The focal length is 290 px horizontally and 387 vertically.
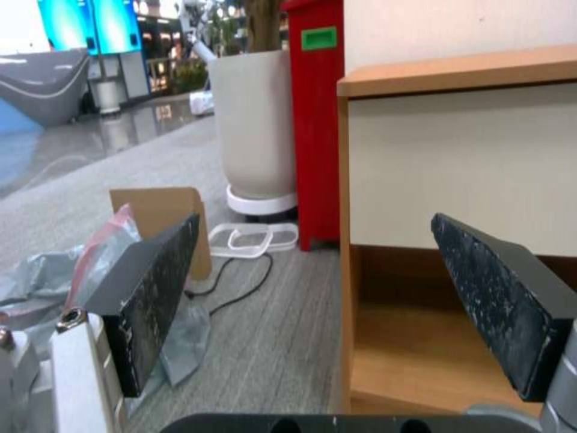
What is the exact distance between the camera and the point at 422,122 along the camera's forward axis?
337 mm

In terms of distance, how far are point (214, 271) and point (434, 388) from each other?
675mm

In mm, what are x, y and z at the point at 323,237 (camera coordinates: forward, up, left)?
(991, -52, -110)

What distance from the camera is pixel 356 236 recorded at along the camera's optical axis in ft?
1.32

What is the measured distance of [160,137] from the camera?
3.08m

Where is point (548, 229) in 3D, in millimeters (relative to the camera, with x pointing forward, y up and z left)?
(334, -11, -294)

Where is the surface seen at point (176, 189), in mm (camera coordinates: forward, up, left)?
(853, 59, 330)

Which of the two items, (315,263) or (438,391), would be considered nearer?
(438,391)

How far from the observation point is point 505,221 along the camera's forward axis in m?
0.34

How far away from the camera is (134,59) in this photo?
606.9 centimetres

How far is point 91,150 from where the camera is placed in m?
2.88

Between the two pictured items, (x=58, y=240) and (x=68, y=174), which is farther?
(x=68, y=174)

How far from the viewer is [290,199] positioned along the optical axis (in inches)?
44.78

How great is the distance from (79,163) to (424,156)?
9.545 ft

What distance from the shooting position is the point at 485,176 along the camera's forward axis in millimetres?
336

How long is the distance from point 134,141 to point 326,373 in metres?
3.10

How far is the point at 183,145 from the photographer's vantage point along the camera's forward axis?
8.579ft

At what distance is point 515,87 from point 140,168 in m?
2.27

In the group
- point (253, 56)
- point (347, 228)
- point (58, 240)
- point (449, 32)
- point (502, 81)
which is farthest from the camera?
point (58, 240)

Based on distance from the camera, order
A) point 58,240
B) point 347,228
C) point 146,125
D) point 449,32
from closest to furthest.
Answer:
point 347,228
point 449,32
point 58,240
point 146,125

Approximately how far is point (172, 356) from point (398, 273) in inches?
21.04

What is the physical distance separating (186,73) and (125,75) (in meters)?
1.19

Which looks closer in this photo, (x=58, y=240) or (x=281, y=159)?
(x=281, y=159)
